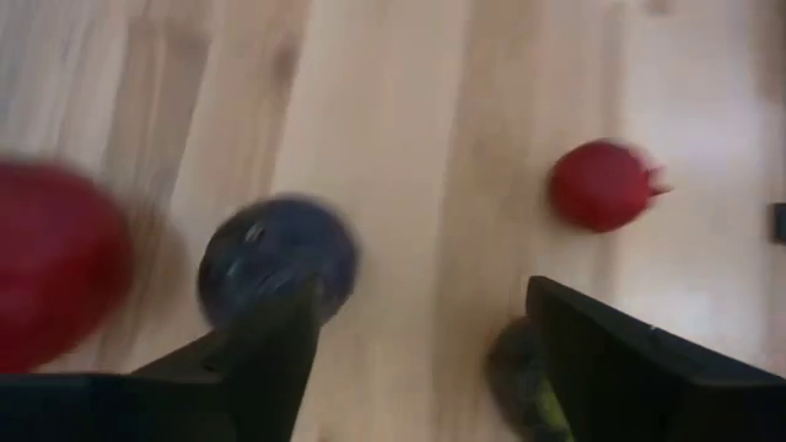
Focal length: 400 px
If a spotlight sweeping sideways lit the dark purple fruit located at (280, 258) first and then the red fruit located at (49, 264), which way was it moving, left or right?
left
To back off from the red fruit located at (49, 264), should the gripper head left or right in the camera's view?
right
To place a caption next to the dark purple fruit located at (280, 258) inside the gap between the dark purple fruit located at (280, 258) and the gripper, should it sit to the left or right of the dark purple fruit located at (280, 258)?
right
